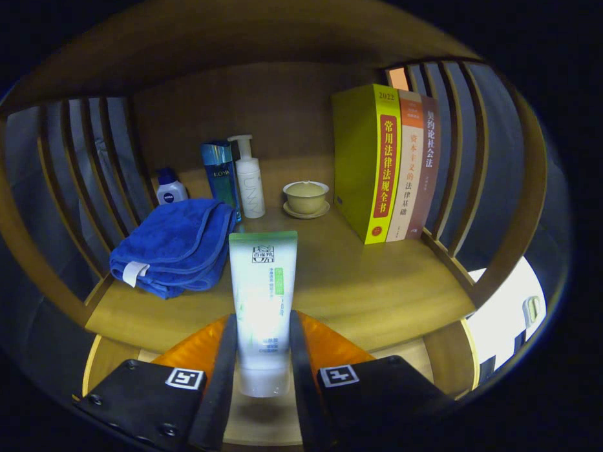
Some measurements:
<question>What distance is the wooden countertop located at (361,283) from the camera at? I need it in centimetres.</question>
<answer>about 27.4 centimetres</answer>
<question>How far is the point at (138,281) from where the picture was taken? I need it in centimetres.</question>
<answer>about 24.0 centimetres</answer>
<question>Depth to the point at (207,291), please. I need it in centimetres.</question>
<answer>about 25.6 centimetres</answer>
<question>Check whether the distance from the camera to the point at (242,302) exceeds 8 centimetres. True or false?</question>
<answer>true</answer>
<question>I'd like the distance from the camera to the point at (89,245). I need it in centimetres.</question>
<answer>about 20.4 centimetres</answer>
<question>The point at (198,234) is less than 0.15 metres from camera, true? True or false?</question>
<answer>false</answer>
